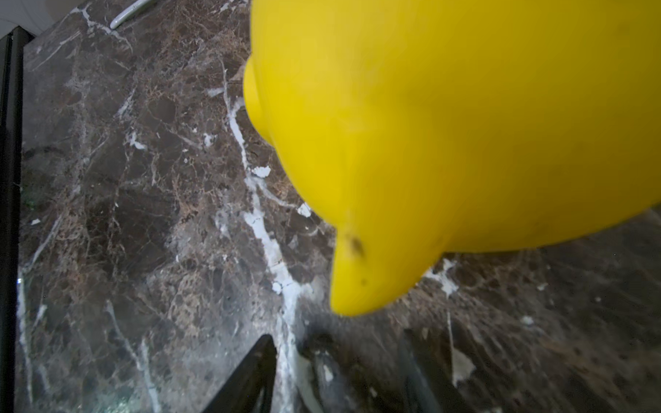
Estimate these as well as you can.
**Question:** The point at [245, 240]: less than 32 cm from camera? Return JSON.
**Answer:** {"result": true}

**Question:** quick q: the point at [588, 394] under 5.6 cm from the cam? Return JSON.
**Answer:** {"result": false}

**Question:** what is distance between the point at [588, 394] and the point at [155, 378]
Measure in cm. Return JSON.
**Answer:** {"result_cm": 17.9}

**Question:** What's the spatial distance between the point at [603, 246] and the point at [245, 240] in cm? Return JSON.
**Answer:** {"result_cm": 15.9}

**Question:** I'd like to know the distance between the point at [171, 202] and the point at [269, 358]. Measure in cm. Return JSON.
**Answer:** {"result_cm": 12.2}

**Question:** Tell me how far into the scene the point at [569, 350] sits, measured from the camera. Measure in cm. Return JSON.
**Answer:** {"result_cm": 8.5}

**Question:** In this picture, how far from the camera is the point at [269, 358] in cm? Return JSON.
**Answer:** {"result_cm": 8.7}

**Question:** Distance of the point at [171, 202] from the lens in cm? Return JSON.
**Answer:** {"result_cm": 16.2}

